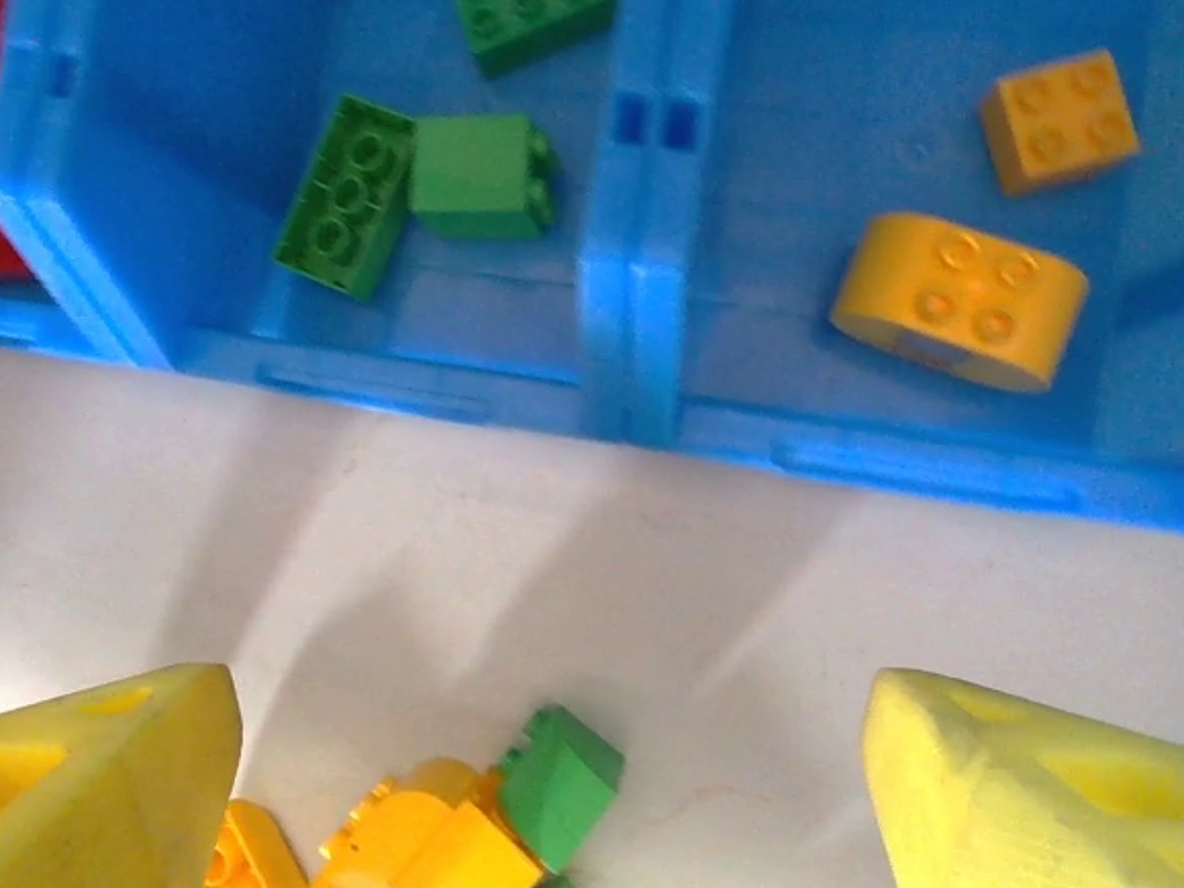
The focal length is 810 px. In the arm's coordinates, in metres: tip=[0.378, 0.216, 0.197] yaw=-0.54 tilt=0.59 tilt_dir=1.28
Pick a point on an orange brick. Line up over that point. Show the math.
Orange brick: at (1056, 117)
Spot straight below the gripper: (638, 574)
Gap right in the picture: about 0.127 m
Gap up in the picture: about 0.139 m
Picture right, in the arm's axes = (cos(yaw), sin(yaw)) = (cos(-0.54), sin(-0.54)) = (0.858, -0.514)
Picture up, in the arm's axes = (-sin(yaw), cos(yaw)) = (0.514, 0.858)
Move = gap right * picture right + gap up * picture up = 0.127 * (0.858, -0.514) + 0.139 * (0.514, 0.858) = (0.180, 0.054) m
New position = tip + move = (0.378, 0.216) + (0.180, 0.054) = (0.558, 0.270) m
Length of the move = sqrt(0.180^2 + 0.054^2) = 0.188 m
Lined up to begin with (within 0.02 m)? 0.188 >= 0.02, so no
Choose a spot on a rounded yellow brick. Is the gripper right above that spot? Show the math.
Rounded yellow brick: at (958, 297)
Spot straight below the gripper: (638, 574)
Gap right in the picture: about 0.091 m
Gap up in the picture: about 0.080 m
Picture right, in the arm's axes = (cos(yaw), sin(yaw)) = (cos(-0.54), sin(-0.54)) = (0.858, -0.514)
Picture up, in the arm's axes = (-sin(yaw), cos(yaw)) = (0.514, 0.858)
Move = gap right * picture right + gap up * picture up = 0.091 * (0.858, -0.514) + 0.080 * (0.514, 0.858) = (0.119, 0.022) m
New position = tip + move = (0.378, 0.216) + (0.119, 0.022) = (0.497, 0.238) m
Length of the move = sqrt(0.119^2 + 0.022^2) = 0.121 m
Lined up (within 0.02 m)? 0.121 >= 0.02, so no
